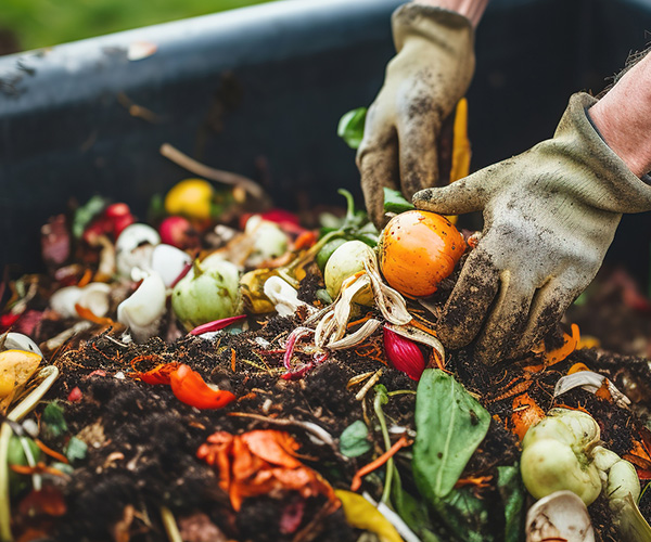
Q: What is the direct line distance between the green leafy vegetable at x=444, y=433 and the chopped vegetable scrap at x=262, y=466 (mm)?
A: About 136 mm apart.
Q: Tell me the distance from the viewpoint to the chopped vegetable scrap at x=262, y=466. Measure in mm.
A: About 615 mm.
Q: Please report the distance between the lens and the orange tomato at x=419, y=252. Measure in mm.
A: Its depth is about 691 mm.
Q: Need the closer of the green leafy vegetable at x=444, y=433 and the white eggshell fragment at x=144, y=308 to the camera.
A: That would be the green leafy vegetable.
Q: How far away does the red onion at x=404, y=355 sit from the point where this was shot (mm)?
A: Roughly 705 mm.
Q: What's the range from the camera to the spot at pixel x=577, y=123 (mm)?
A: Approximately 694 mm.
